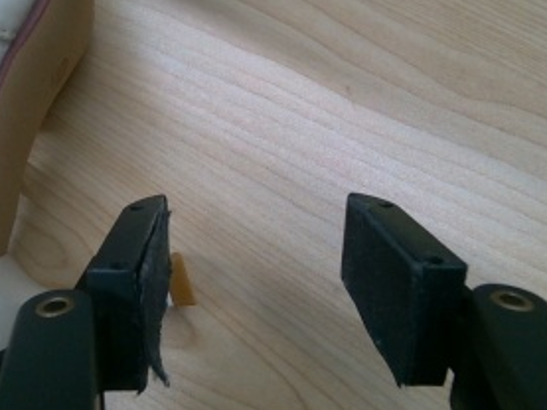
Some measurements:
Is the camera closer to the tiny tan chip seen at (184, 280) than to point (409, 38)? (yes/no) Yes
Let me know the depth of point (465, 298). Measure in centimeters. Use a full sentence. The camera sees point (465, 298) at a depth of 7.4 centimeters.
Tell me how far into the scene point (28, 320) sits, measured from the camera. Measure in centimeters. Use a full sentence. Measured from the camera, point (28, 320) is 6.0 centimeters away.
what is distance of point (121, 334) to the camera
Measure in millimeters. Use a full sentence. In camera coordinates, point (121, 334) has a depth of 70 millimeters.
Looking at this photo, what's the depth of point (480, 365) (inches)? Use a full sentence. The distance from the camera to point (480, 365) is 2.6 inches.
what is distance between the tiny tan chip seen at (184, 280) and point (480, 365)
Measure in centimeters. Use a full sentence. The segment joining the tiny tan chip seen at (184, 280) and point (480, 365) has a length of 7.9 centimeters.
